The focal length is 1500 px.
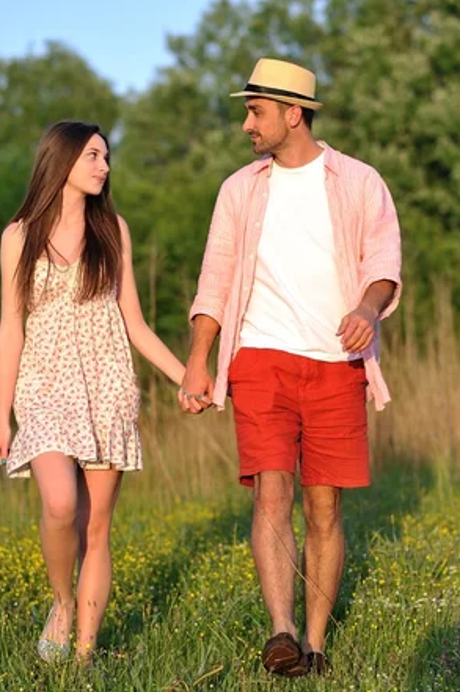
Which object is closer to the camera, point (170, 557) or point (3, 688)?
point (3, 688)

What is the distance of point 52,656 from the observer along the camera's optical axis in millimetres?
5522

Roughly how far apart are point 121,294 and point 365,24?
111ft

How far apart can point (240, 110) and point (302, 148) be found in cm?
3459

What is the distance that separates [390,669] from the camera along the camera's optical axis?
531cm

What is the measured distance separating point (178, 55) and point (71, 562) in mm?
40772

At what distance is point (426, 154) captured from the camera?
104 ft

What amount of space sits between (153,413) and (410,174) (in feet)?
69.0

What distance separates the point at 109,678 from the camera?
5216mm

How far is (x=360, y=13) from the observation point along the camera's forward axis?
134 ft

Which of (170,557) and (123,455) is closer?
(123,455)

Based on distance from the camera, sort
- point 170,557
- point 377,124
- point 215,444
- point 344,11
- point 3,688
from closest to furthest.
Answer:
point 3,688 < point 170,557 < point 215,444 < point 377,124 < point 344,11

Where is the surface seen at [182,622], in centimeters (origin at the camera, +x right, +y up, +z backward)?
(-19, -113, -612)

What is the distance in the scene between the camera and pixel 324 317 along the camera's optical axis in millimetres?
6055

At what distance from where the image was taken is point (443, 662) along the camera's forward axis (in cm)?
536

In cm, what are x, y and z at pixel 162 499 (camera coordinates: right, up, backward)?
(-48, -109, -1064)

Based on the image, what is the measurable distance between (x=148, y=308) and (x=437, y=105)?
15976 mm

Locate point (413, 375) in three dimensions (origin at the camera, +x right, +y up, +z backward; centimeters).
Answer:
(142, -23, -1159)

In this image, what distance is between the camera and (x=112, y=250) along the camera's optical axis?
623 centimetres

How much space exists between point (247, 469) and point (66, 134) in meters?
1.60

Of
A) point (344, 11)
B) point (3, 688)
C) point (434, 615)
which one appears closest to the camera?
point (3, 688)

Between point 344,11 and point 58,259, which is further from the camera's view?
point 344,11

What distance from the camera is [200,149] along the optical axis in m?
37.6
